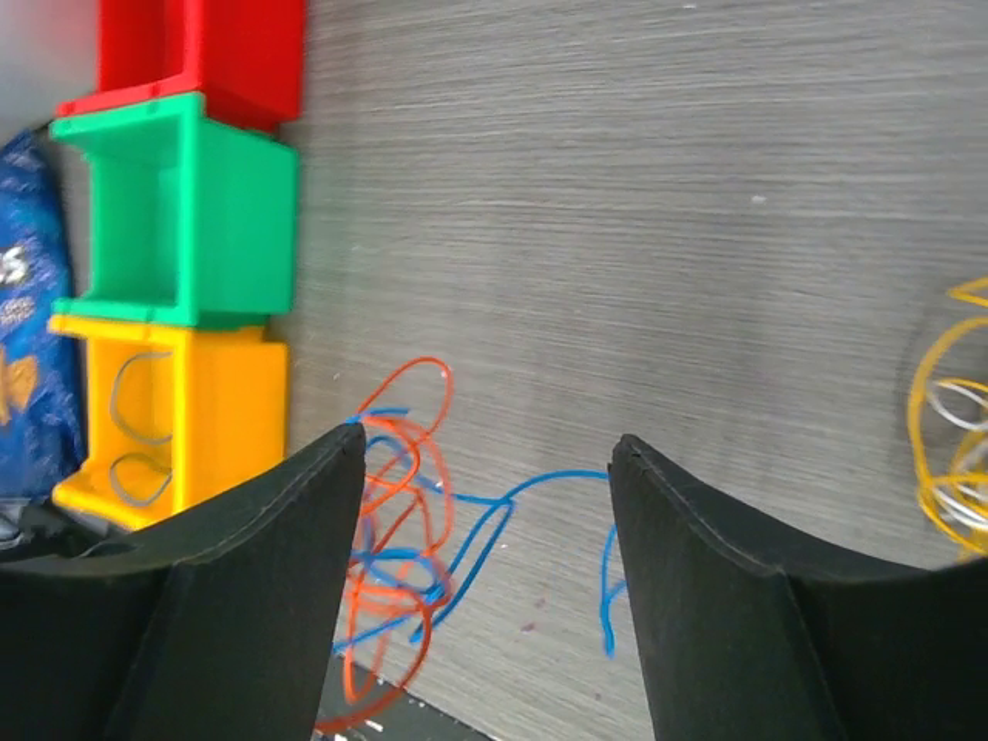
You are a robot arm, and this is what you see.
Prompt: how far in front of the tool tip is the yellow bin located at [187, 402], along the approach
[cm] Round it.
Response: approximately 11 cm

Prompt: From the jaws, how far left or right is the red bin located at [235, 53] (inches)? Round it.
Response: left by 6 in

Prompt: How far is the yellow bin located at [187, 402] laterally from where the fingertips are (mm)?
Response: left by 161 mm

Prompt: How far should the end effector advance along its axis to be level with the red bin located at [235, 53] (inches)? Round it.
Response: approximately 10 in

